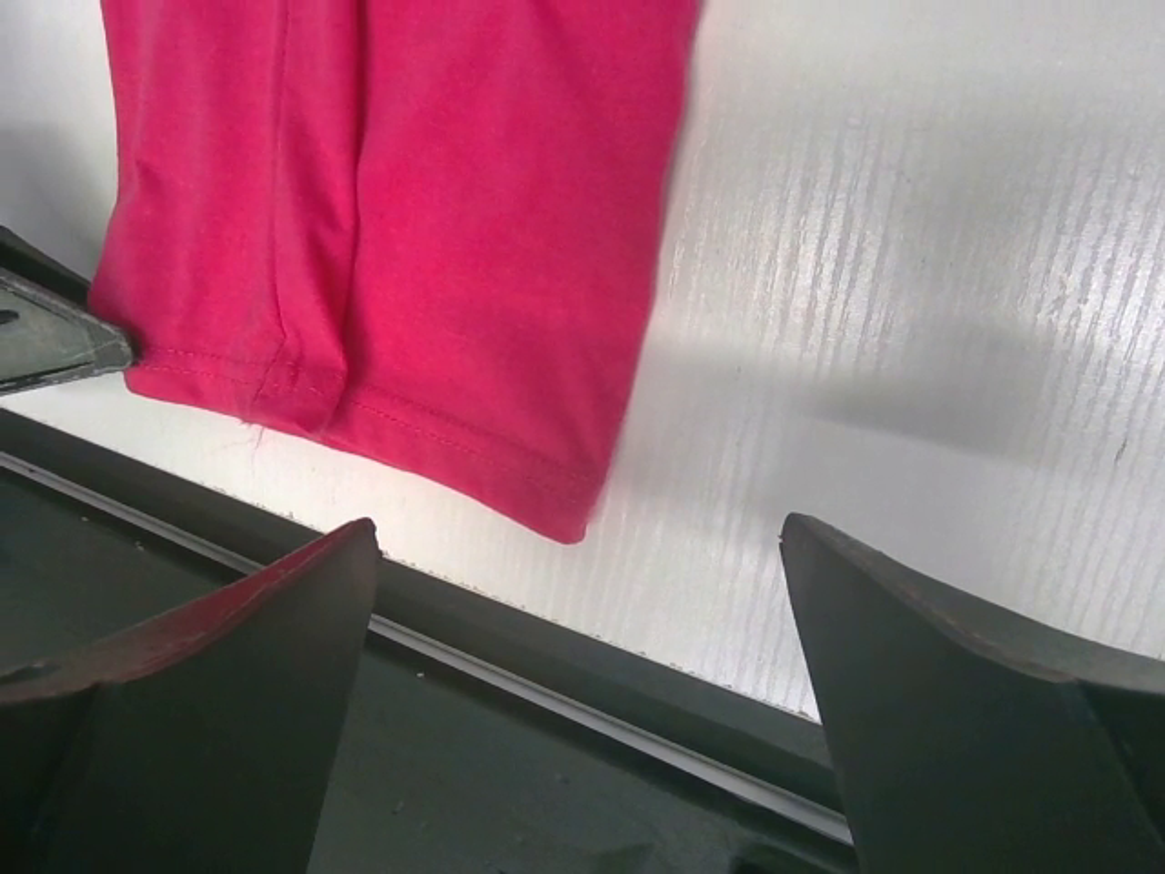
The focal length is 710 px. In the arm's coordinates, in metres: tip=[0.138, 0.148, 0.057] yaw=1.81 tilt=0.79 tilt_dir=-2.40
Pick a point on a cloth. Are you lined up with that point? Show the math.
Cloth: pixel (383, 241)
Where the gripper would land if lowered vertically: (662, 473)
Gap right in the picture ≈ -0.086 m
Gap up in the picture ≈ 0.064 m
Picture right, in the arm's axes = (cos(yaw), sin(yaw)) = (cos(1.81), sin(1.81)) = (-0.237, 0.972)
Picture up, in the arm's axes = (-sin(yaw), cos(yaw)) = (-0.972, -0.237)
Move = gap right · picture right + gap up · picture up = -0.086 · (-0.237, 0.972) + 0.064 · (-0.972, -0.237) = (-0.042, -0.099) m
New position = tip + move = (0.138, 0.148) + (-0.042, -0.099) = (0.096, 0.049) m
Length of the move = √((-0.042)² + (-0.099)²) = 0.108 m
Lined up (within 0.02 m)? 0.108 ≥ 0.02, so no
